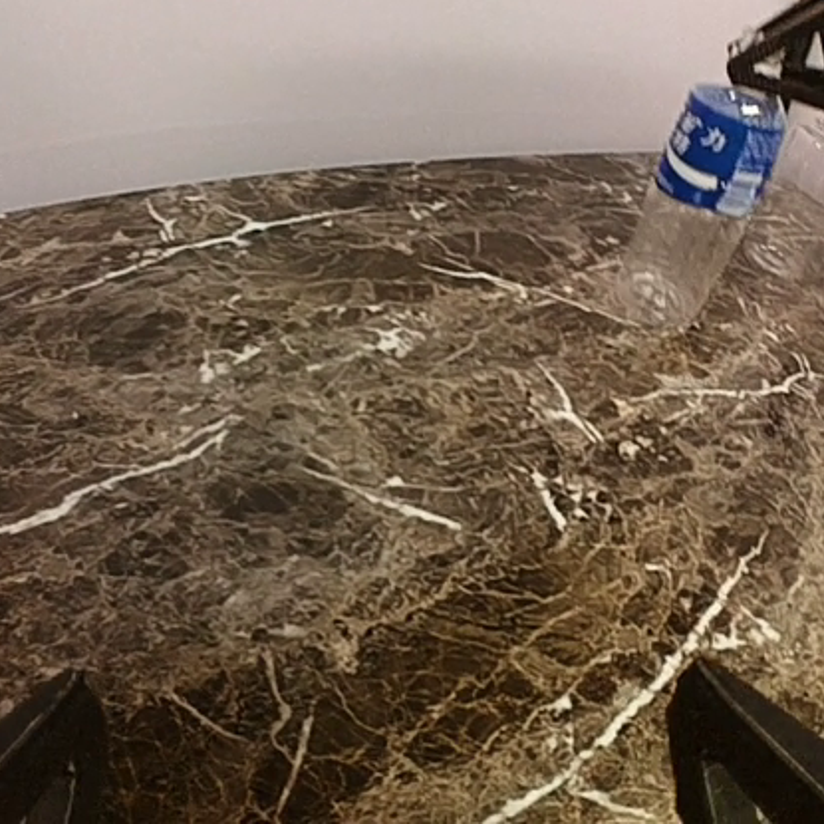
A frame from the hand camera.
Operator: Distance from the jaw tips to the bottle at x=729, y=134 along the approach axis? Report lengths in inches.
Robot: The bottle at x=729, y=134 is 12.1 inches ahead.
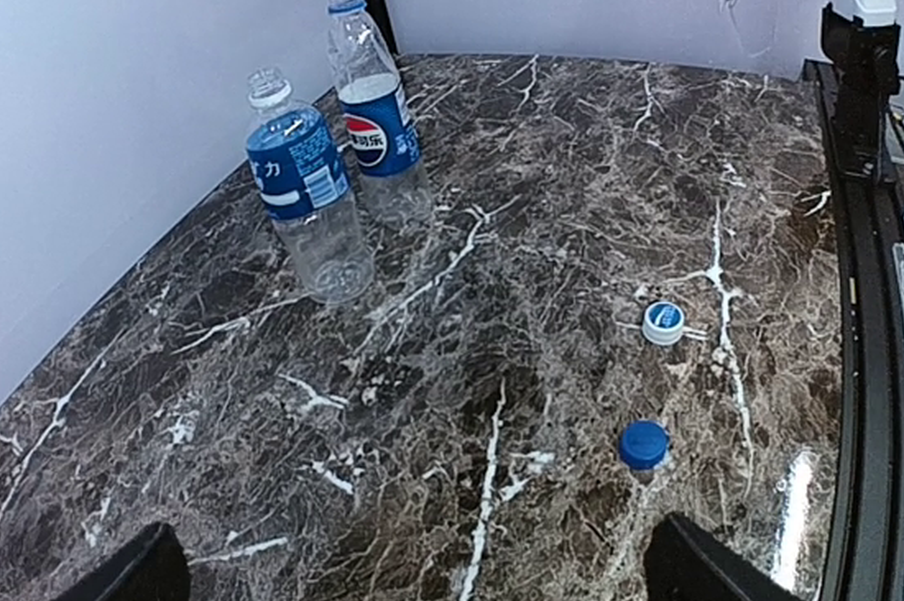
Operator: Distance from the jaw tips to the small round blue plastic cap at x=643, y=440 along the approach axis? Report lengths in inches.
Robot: The small round blue plastic cap at x=643, y=440 is 7.2 inches ahead.
